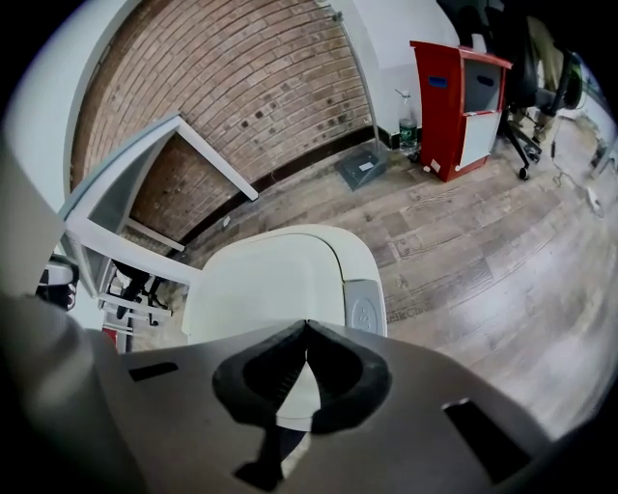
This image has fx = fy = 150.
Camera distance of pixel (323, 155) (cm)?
86.1

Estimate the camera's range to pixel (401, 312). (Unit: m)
0.405

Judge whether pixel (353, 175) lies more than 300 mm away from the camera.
Yes.

